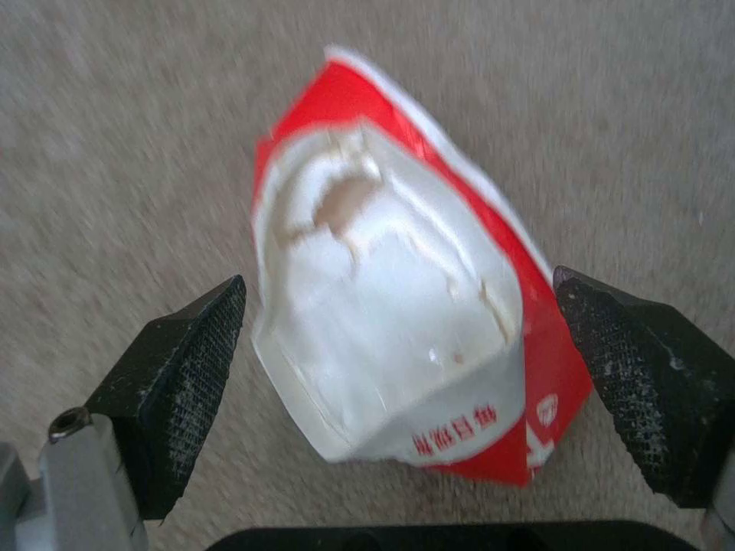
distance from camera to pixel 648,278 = 19.0 cm
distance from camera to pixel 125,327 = 16.3 cm
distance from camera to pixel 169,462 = 8.1 cm
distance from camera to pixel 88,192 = 17.9 cm
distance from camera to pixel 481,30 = 22.7 cm
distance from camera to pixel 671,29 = 24.1 cm
